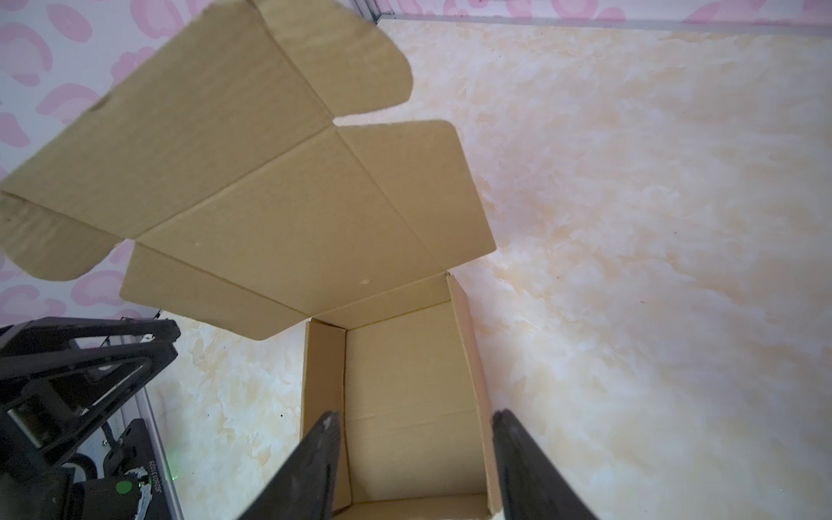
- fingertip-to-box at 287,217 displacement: 6.7 centimeters to the left, 3.6 centimeters up, 9.2 centimeters forward
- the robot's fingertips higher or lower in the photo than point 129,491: higher
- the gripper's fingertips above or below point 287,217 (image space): below
